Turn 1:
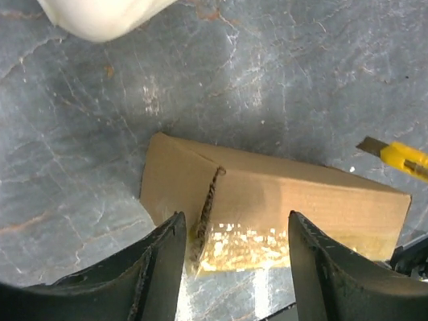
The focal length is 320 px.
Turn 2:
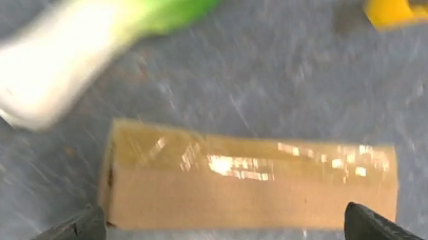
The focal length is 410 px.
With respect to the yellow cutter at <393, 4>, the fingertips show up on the left side of the frame.
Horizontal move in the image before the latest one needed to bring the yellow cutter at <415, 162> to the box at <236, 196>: left.
